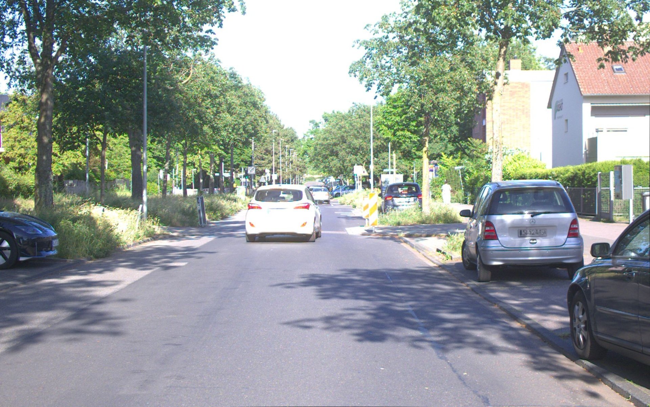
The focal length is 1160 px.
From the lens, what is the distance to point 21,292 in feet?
55.4

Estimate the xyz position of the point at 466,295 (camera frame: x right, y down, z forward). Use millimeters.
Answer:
(2065, 1361, 16640)

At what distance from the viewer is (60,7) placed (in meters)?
33.0

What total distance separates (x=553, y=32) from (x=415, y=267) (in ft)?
24.1

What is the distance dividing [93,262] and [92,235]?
1594mm

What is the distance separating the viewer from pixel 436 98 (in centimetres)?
3887

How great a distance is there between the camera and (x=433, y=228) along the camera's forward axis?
119 ft

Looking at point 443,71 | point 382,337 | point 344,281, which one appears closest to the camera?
point 382,337

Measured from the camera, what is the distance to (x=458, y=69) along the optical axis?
39.9 meters

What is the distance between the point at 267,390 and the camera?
340 inches

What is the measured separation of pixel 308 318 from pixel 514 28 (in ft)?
47.7

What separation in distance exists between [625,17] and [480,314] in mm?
11467

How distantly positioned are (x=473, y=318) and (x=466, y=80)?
27.3m

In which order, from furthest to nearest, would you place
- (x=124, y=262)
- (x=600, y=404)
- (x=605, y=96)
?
(x=605, y=96)
(x=124, y=262)
(x=600, y=404)

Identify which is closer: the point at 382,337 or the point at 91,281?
the point at 382,337

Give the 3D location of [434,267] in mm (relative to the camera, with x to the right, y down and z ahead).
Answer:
(2040, 1245, 21280)

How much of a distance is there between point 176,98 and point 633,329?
32774 mm

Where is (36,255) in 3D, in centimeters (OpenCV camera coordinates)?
(-516, 101, 2088)

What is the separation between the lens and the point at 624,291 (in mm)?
9150

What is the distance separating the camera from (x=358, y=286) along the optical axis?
17062mm

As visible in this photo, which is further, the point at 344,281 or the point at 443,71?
the point at 443,71

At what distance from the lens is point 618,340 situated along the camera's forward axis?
30.6ft

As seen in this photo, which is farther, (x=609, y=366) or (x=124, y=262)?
(x=124, y=262)
